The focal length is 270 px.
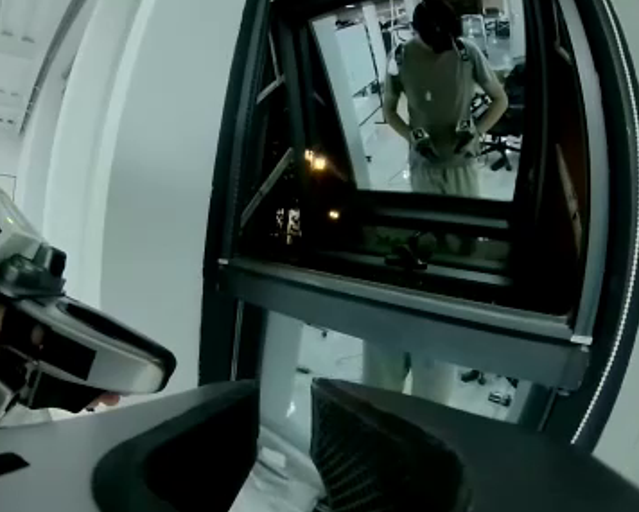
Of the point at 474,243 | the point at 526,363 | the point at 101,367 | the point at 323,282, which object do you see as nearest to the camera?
the point at 101,367

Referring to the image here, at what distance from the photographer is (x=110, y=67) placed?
3.034 ft

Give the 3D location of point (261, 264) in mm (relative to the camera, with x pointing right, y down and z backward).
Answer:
(-132, 21, -605)

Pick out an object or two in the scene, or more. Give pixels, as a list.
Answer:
- window (435, 133)

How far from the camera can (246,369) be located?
794mm

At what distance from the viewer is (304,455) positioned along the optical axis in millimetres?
594

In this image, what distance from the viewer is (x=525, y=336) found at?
0.36 metres

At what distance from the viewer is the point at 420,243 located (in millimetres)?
820

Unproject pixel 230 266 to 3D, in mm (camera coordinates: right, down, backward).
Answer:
(-213, 27, -628)

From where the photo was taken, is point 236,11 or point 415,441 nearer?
point 415,441

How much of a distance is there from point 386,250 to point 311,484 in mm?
728

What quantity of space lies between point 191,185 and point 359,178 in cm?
84.1

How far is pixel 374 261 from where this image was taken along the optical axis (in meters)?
0.83

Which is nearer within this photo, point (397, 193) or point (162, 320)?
point (162, 320)

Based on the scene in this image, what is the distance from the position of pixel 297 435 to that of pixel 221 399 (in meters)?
0.72

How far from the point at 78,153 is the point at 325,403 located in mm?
1450

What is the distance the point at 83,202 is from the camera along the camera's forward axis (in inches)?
37.77

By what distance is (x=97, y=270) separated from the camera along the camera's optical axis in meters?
0.40
